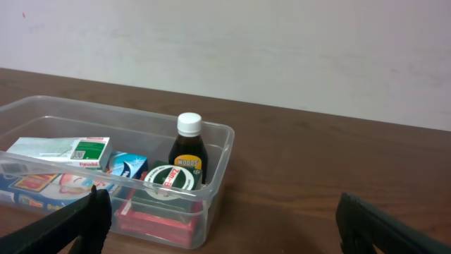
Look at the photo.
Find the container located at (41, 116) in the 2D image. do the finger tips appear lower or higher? lower
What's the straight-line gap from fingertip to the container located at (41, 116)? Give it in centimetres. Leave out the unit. 38
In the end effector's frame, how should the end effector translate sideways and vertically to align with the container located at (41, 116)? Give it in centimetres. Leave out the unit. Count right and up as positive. -28, -6
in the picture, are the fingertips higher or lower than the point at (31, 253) higher
